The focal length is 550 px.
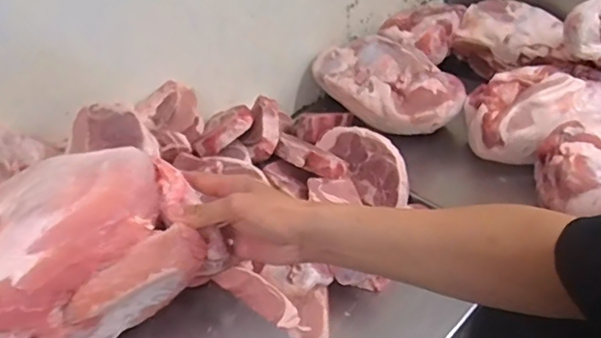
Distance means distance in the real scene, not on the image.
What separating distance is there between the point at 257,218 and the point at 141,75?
652 millimetres

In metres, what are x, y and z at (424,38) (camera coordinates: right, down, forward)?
(0.306, -0.320, 1.359)

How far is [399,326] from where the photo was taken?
0.94 metres

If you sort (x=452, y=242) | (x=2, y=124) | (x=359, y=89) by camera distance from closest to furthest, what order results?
1. (x=452, y=242)
2. (x=2, y=124)
3. (x=359, y=89)

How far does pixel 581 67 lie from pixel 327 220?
35.19 inches

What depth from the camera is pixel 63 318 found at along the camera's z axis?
1.319ft

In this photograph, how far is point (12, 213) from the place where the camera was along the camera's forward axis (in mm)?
434

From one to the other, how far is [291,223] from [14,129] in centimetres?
61.1

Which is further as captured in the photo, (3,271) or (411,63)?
(411,63)

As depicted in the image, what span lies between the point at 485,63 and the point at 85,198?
1.19 metres

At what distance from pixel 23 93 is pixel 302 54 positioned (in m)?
0.66

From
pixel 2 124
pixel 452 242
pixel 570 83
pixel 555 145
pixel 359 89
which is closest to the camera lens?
pixel 452 242

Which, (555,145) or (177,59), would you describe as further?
(177,59)

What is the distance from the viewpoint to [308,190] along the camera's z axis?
1.06m

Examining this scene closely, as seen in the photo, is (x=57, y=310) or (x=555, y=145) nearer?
(x=57, y=310)

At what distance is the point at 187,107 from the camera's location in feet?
3.58

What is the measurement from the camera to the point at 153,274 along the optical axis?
450 mm

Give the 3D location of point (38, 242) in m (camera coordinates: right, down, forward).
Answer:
(-0.189, 0.054, 0.412)

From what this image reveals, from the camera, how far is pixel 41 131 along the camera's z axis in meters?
0.94

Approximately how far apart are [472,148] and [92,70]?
2.505 feet

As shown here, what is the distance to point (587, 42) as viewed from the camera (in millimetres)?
1091

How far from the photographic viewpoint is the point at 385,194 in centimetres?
112.6

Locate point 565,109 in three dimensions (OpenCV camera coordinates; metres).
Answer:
(0.520, -0.117, 1.059)
